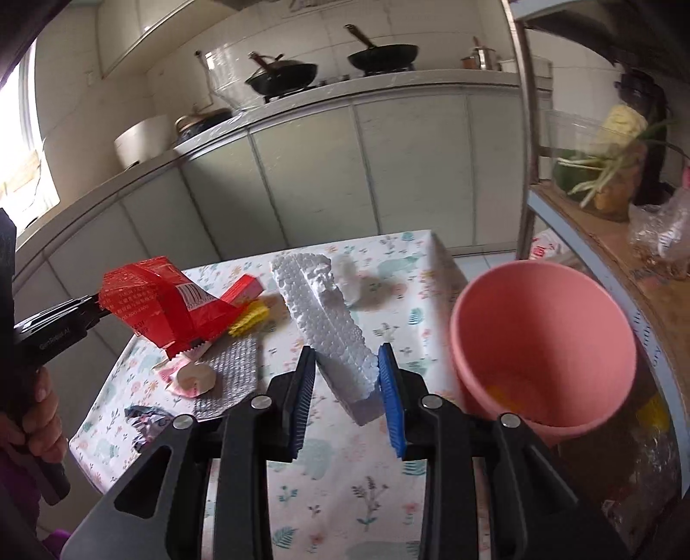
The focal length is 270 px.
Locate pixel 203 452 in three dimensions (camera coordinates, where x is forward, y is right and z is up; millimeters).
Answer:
(60, -43, -51)

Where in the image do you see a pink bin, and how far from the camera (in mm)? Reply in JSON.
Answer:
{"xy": [543, 344], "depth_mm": 309}

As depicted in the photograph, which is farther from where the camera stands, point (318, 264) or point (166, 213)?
point (166, 213)

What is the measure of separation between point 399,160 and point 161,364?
89.7 cm

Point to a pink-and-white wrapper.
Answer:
(171, 369)

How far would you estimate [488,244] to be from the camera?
1.010m

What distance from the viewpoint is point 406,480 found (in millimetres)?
148

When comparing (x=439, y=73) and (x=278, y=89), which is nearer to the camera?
(x=439, y=73)

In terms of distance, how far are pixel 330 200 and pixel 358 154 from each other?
0.206 meters

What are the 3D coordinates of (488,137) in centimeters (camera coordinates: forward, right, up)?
(73.5, 49.9, 51.7)

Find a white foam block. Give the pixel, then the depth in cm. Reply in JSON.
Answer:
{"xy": [328, 319], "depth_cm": 13.3}

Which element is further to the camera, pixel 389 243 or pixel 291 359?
pixel 389 243

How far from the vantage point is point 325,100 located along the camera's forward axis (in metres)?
0.735

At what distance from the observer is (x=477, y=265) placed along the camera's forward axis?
3.335ft

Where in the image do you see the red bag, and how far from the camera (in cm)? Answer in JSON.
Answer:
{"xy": [151, 297], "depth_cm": 11.6}

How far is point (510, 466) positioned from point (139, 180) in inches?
44.13

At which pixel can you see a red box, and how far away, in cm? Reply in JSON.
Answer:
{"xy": [242, 288], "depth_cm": 31.6}

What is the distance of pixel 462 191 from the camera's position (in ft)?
2.906

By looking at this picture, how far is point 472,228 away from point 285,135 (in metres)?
0.800

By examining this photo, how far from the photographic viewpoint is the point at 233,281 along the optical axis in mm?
421

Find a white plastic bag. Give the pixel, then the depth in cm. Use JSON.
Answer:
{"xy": [349, 280], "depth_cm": 29.9}

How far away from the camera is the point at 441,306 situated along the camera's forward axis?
0.274 metres

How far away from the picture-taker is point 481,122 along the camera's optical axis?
0.705 m
